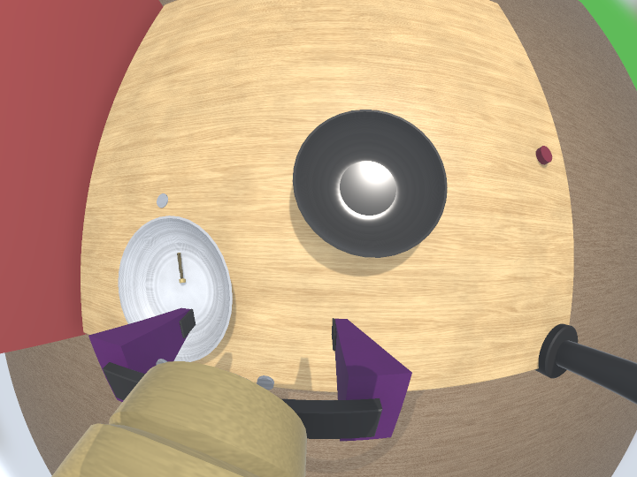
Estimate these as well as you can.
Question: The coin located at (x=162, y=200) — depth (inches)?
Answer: 12.5 inches

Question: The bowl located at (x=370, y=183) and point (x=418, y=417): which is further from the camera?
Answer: point (x=418, y=417)

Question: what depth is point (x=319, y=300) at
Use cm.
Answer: 29.4 centimetres

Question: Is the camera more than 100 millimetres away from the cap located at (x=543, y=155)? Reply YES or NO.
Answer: YES

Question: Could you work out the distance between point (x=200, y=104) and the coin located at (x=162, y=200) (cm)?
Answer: 16.1 centimetres

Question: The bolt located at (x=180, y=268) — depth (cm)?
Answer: 29.8 centimetres

